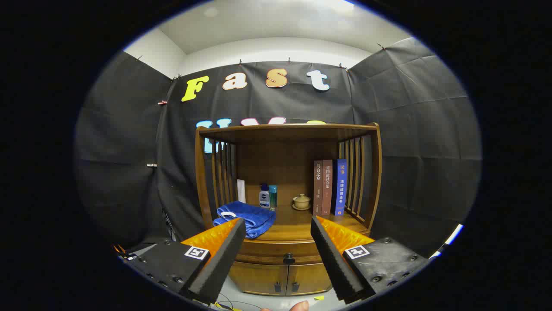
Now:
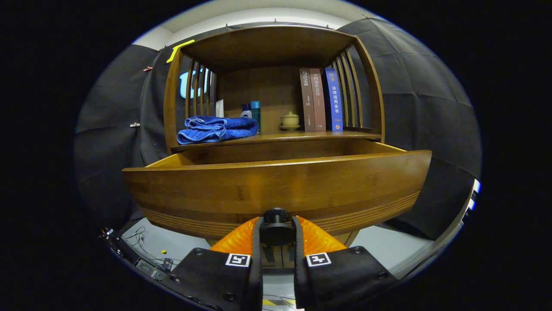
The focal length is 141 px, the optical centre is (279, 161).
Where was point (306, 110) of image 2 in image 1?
[316, 201]
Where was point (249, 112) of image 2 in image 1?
[267, 193]
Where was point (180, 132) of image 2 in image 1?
[215, 221]
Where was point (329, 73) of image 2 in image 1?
[340, 165]
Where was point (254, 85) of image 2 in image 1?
[271, 163]
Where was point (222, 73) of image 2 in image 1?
[240, 144]
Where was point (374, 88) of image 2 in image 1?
[372, 197]
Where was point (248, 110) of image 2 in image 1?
[266, 191]
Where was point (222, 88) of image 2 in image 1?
[241, 159]
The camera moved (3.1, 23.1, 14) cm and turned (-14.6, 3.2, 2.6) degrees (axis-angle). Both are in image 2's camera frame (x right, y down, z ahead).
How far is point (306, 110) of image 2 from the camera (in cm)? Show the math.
Same point in image 1: (316, 201)
Lens distortion: too large to triangulate
Depth ≈ 44.7 cm
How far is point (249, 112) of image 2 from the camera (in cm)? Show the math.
Same point in image 1: (267, 193)
Lens distortion: too large to triangulate
Depth ≈ 54.1 cm
